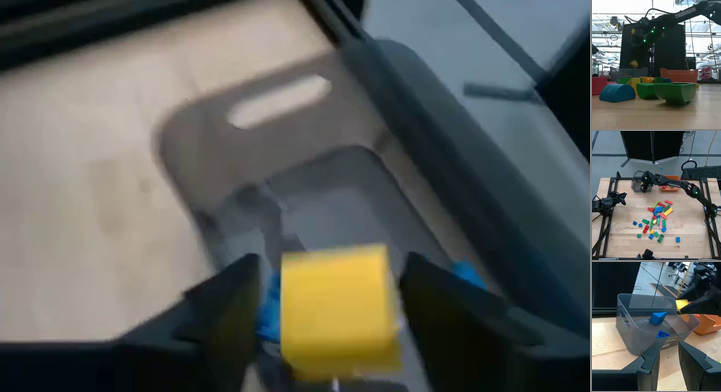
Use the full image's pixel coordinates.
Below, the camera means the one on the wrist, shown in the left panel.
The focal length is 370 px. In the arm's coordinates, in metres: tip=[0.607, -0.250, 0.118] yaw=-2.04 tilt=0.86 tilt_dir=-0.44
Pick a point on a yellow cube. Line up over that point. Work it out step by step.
Yellow cube: at (340, 310)
Going straight down, the gripper lands at: (335, 265)
Offset right in the picture ≈ 0.001 m
Offset up in the picture ≈ -0.014 m
Picture right, in the arm's axes = (cos(yaw), sin(yaw)) = (cos(-2.04), sin(-2.04)) = (-0.452, -0.892)
Picture up, in the arm's axes = (-sin(yaw), cos(yaw)) = (0.892, -0.452)
Move = offset right * picture right + offset up * picture up = 0.001 * (-0.452, -0.892) + (-0.014) * (0.892, -0.452) = (-0.013, 0.005) m
Goal = tip + move = (0.607, -0.250) + (-0.013, 0.005) = (0.594, -0.245) m
Length of the move = sqrt((-0.013)^2 + 0.005^2) = 0.014 m
Lined up already (within 0.02 m)? 0.014 < 0.02, so yes
